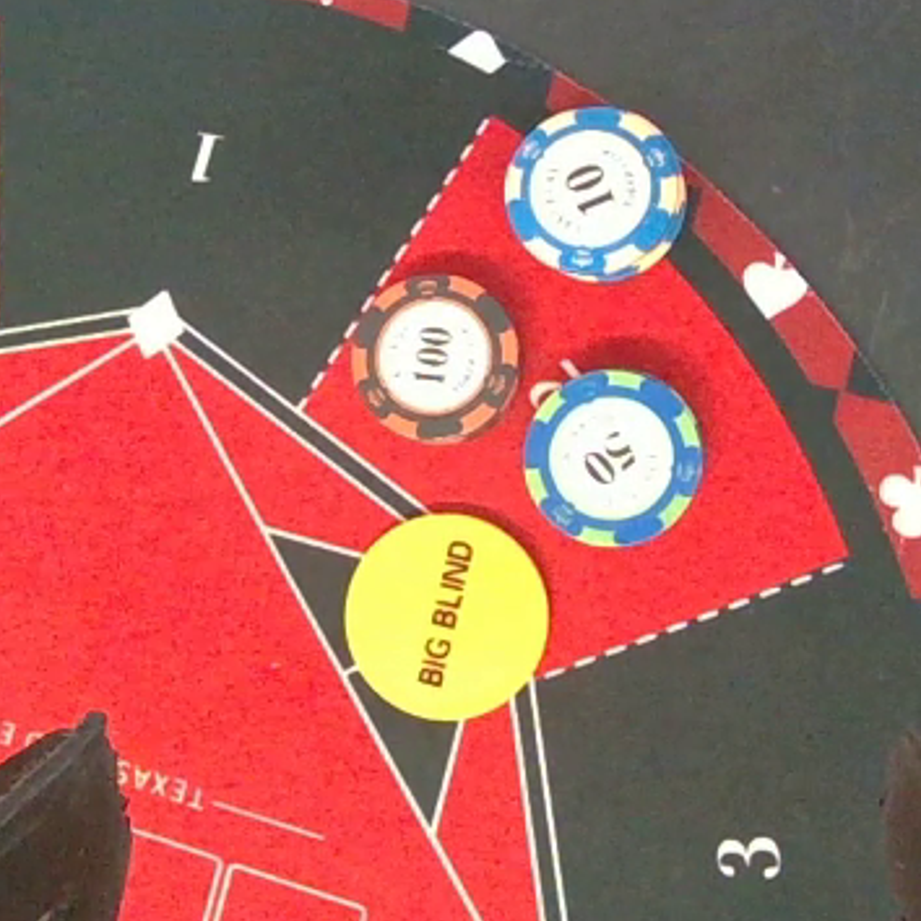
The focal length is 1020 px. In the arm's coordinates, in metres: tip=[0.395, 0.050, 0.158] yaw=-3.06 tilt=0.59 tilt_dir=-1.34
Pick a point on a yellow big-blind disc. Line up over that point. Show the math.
Yellow big-blind disc: pixel (446, 602)
Where the gripper would land: (560, 645)
Gap right in the image: about -0.026 m
Gap up in the image: about 0.010 m
Image right, in the arm's axes = (cos(yaw), sin(yaw)) = (cos(-3.06), sin(-3.06)) = (-0.997, -0.082)
Image up, in the arm's axes = (-sin(yaw), cos(yaw)) = (0.082, -0.997)
Move = gap right * image right + gap up * image up = -0.026 * (-0.997, -0.082) + 0.010 * (0.082, -0.997) = (0.027, -0.008) m
Goal = tip + move = (0.395, 0.050) + (0.027, -0.008) = (0.422, 0.042) m
Distance to move = sqrt(0.027^2 + (-0.008)^2) = 0.028 m
Lined up before the move (within 0.02 m)? 0.028 >= 0.02, so no
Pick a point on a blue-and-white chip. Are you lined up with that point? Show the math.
Blue-and-white chip: pixel (597, 186)
Where the gripper would land: (560, 645)
Gap right in the image: about 0.011 m
Gap up in the image: about 0.106 m
Image right, in the arm's axes = (cos(yaw), sin(yaw)) = (cos(-3.06), sin(-3.06)) = (-0.997, -0.082)
Image up, in the arm's axes = (-sin(yaw), cos(yaw)) = (0.082, -0.997)
Move = gap right * image right + gap up * image up = 0.011 * (-0.997, -0.082) + 0.106 * (0.082, -0.997) = (-0.002, -0.107) m
Goal = tip + move = (0.395, 0.050) + (-0.002, -0.107) = (0.393, -0.057) m
Distance to move = sqrt((-0.002)^2 + (-0.107)^2) = 0.107 m
Lined up (within 0.02 m)? 0.107 >= 0.02, so no
